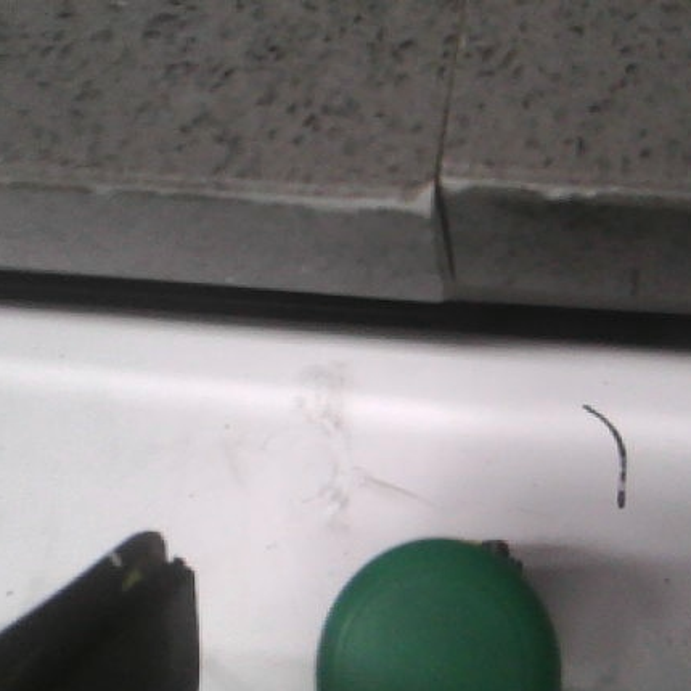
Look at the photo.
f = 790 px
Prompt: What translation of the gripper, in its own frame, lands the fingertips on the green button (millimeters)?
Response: left: 1 mm, down: 14 mm, forward: 1 mm

